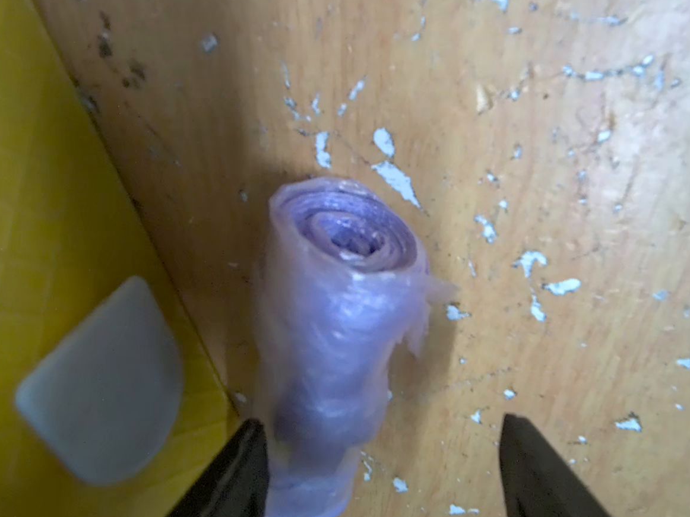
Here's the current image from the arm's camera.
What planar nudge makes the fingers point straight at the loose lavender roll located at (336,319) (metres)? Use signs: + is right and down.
-0.008, -0.035
